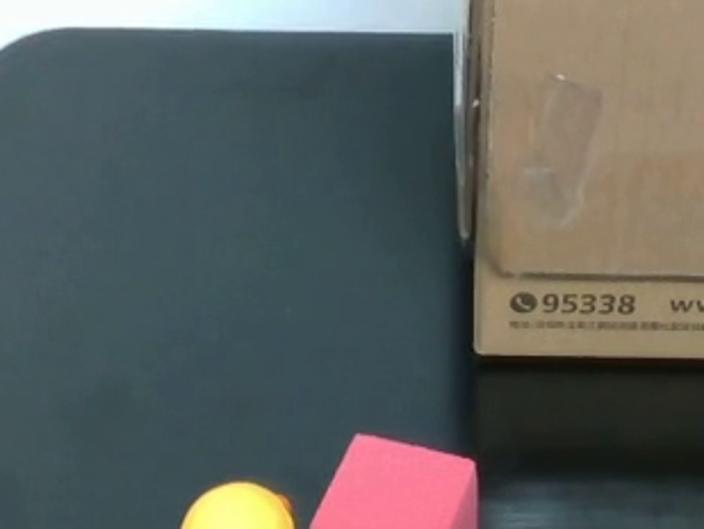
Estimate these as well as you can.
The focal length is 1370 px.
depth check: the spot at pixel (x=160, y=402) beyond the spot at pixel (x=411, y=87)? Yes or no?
No.

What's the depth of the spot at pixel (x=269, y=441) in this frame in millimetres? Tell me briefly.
Looks like 433 millimeters.

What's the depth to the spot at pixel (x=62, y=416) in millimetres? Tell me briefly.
Its depth is about 446 millimeters.

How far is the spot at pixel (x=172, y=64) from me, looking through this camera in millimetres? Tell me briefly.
619 millimeters from the camera.

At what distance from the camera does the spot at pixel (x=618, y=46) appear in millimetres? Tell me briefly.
It's about 368 millimeters away.

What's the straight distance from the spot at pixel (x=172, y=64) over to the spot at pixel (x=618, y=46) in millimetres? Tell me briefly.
They're about 294 millimeters apart.

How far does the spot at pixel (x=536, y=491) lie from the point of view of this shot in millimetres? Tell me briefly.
It's about 412 millimeters away.

